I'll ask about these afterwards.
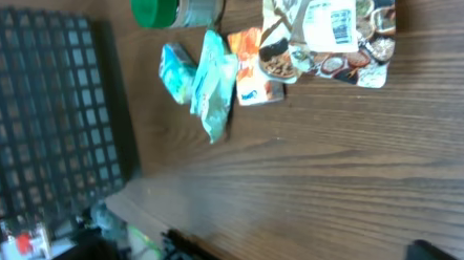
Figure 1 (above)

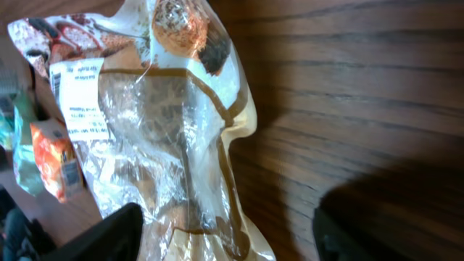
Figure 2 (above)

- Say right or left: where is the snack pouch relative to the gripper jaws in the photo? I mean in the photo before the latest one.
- Right
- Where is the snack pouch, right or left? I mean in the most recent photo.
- Left
